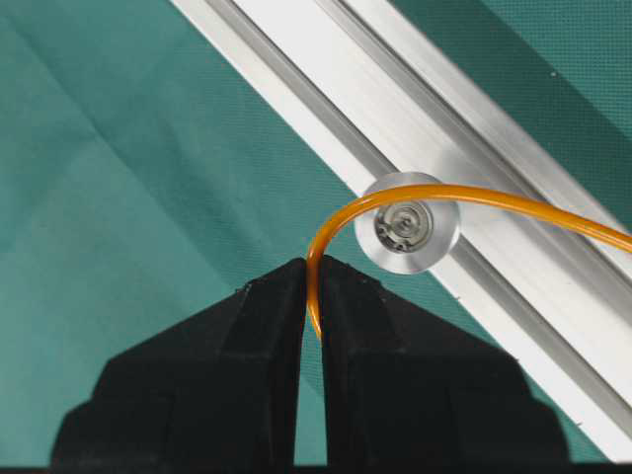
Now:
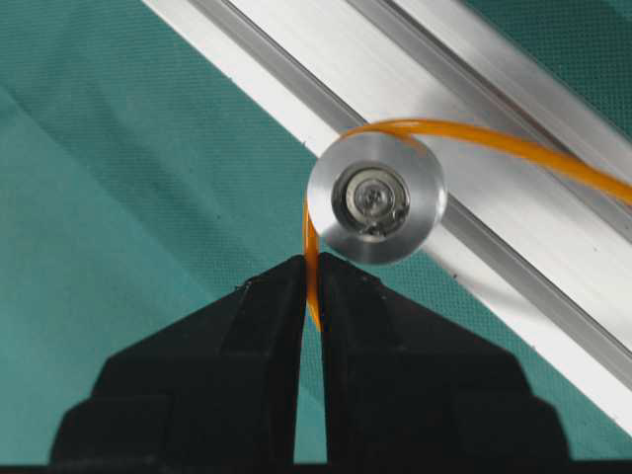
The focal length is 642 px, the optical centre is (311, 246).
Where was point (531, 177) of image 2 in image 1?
[522, 223]
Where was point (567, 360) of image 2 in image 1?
[541, 373]
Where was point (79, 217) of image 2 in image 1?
[136, 232]
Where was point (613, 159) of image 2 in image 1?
[585, 214]
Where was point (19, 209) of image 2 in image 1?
[82, 221]
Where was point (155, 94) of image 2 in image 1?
[219, 135]
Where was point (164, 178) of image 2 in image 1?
[217, 204]
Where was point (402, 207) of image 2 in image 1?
[426, 233]
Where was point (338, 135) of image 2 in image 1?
[375, 179]
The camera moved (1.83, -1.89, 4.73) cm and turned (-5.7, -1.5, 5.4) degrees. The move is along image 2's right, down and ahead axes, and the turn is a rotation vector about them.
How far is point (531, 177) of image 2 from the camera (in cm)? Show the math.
Same point in image 1: (522, 223)
Lens distortion: small
Without the rotation = (522, 223) rotated by (5.7, 1.5, -5.4) degrees = (537, 137)
Disparity in y = 137 - 177 = -40 px
Pixels from centre = 137 - 246 = -109 px
Depth = (focal length × move down - pixels from centre × move ahead) / disparity = (642 × (-1.89) - (-109) × 4.73) / (-40) = (-1213.38 - (-515.57)) / (-40) = -697.81 / (-40) = 17.4 cm
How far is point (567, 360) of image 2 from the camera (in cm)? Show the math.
Same point in image 1: (541, 373)
Lens distortion: small
Without the rotation = (541, 373) rotated by (5.7, 1.5, -5.4) degrees = (565, 286)
Disparity in y = 286 - 360 = -74 px
Pixels from centre = 286 - 246 = 40 px
Depth = (focal length × move down - pixels from centre × move ahead) / disparity = (642 × (-1.89) - 40 × 4.73) / (-74) = (-1213.38 - 189.2) / (-74) = -1402.58 / (-74) = 19.0 cm
